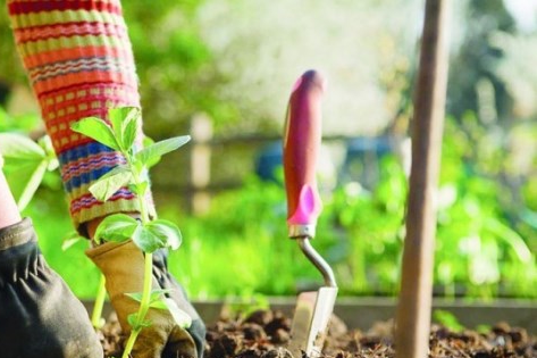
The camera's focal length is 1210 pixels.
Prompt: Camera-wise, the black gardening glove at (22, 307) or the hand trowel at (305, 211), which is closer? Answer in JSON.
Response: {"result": "black gardening glove"}

